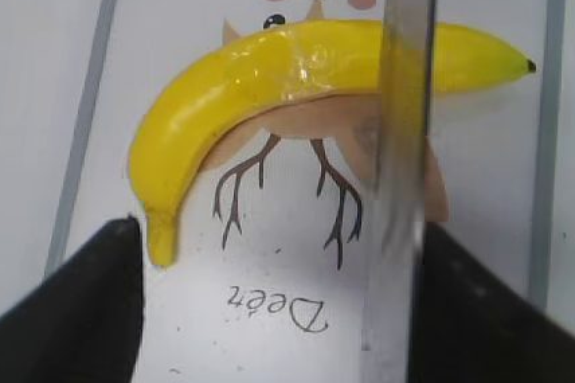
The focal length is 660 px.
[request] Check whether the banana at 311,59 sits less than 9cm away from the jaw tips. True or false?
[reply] False
